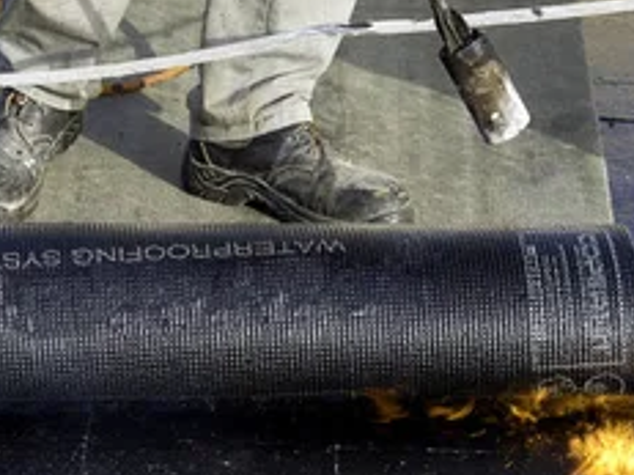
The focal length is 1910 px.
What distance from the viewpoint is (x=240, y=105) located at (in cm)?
359

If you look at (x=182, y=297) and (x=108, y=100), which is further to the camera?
(x=108, y=100)

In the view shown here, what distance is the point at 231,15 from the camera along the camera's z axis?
362cm

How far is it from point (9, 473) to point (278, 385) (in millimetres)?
459

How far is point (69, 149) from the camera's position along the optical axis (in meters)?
3.82

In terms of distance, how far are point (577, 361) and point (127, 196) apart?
1.03 m

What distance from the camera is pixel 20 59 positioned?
370 centimetres

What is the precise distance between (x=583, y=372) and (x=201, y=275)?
641 millimetres

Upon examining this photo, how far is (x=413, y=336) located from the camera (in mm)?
3084

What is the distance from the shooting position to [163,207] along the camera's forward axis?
3.67 meters

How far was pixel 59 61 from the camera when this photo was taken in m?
3.70

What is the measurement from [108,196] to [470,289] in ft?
2.94

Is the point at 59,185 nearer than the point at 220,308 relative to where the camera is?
No

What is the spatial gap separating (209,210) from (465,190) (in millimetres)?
500

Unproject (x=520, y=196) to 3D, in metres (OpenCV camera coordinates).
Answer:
(0.39, -0.08, 3.72)

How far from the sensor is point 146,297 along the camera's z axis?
308 cm

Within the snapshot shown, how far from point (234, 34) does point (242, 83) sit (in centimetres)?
10

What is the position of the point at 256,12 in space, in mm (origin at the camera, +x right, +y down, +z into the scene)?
(-114, -423, 3607)

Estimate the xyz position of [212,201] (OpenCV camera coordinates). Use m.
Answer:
(-0.20, -0.07, 3.70)

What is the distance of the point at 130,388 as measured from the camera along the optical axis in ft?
10.2

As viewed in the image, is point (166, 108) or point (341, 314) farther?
point (166, 108)
